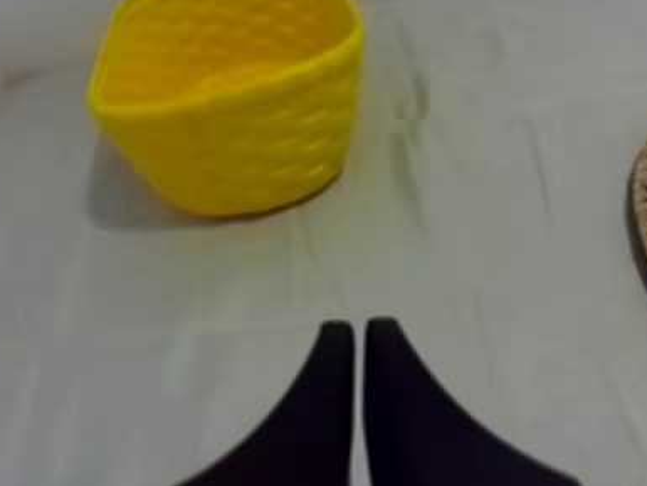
Operator: What's the z-distance of the point at (622, 9) from the camera? A rough figure will do.
Robot: Around 59 centimetres.
Operator: Find the difference in distance from the camera, the point at (89, 167) versus the point at (189, 142). A rough figure will do.
Robot: Roughly 16 centimetres.
Operator: i need the depth for the point at (557, 310)
A rough figure will do.
Robot: Depth: 37 centimetres.
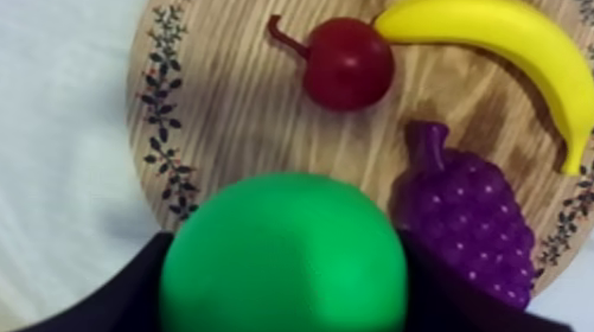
Operator: What's the z-distance of the point at (591, 256) from the camera? A rough figure will do.
Robot: Around 29 centimetres.
Operator: i need the depth for the point at (408, 159)
A rough figure will do.
Robot: Depth: 28 centimetres.
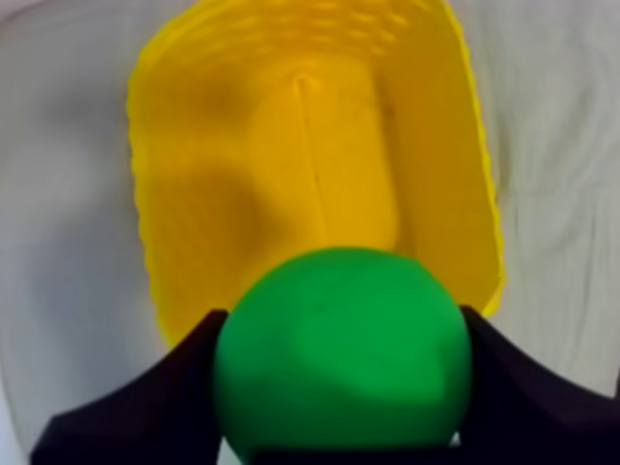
Operator: What's the z-distance of the yellow basket @ (288, 161) from the camera? A rough figure will do.
Robot: Around 35 centimetres.
Operator: i need the depth for the point at (79, 199)
A rough figure will do.
Robot: Depth: 37 centimetres.
